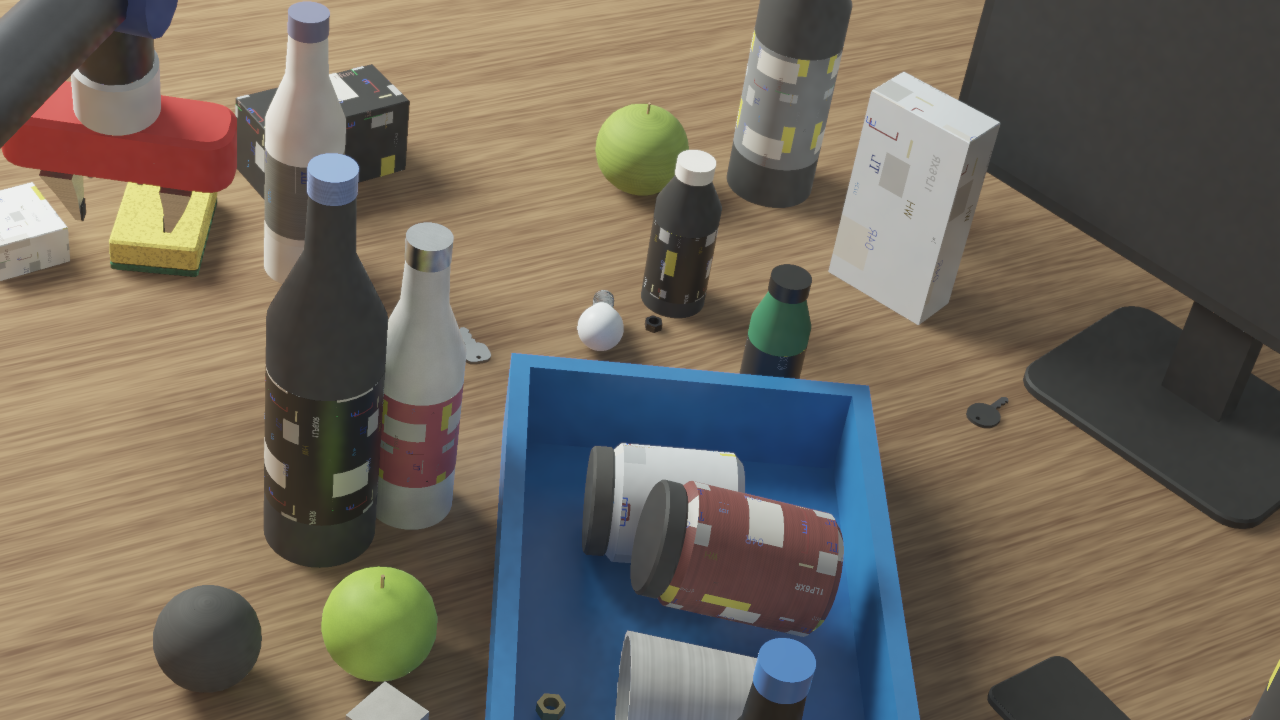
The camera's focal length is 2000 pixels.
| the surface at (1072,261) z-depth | 1.74 metres |
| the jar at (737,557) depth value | 1.26 metres |
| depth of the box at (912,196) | 1.59 metres |
